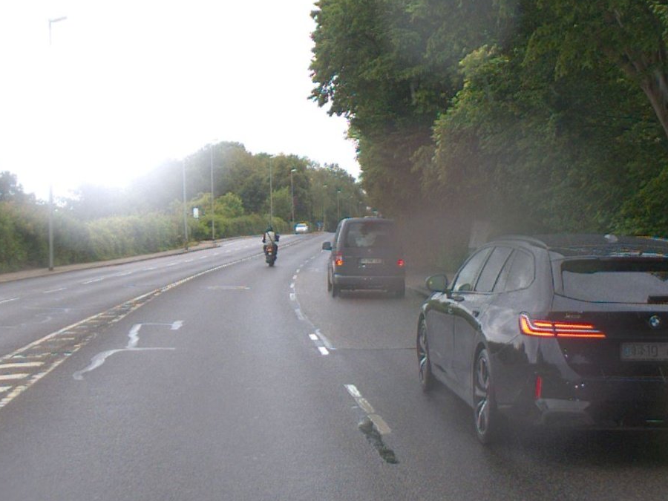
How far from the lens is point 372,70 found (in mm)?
45777

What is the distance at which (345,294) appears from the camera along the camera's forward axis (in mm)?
27681

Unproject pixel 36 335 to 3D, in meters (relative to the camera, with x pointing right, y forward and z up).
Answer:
(-4.21, 16.87, -1.14)

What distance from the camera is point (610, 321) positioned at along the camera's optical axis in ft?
25.0

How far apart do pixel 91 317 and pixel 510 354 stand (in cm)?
1342

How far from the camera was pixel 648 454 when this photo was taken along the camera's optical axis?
7508mm

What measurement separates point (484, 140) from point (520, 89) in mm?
3976

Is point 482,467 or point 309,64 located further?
point 309,64

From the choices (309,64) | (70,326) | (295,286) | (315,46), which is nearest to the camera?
(70,326)

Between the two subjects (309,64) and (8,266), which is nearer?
(8,266)

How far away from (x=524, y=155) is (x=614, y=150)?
7.89 ft

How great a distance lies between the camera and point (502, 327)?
7653mm

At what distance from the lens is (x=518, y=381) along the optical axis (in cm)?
767

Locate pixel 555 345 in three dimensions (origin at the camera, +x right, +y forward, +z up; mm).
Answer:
(1396, 7620, -572)

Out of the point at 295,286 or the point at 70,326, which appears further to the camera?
the point at 295,286

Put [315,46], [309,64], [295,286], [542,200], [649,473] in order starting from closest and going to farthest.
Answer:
[649,473], [542,200], [295,286], [315,46], [309,64]

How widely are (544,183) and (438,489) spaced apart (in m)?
19.3

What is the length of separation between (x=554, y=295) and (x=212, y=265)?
128 feet

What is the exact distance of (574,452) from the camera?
752cm

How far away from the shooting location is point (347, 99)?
48164mm

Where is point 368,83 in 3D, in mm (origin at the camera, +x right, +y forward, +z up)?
(1428, 49495, 6596)

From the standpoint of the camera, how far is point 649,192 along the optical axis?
1028 inches

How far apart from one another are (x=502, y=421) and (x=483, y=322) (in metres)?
0.60
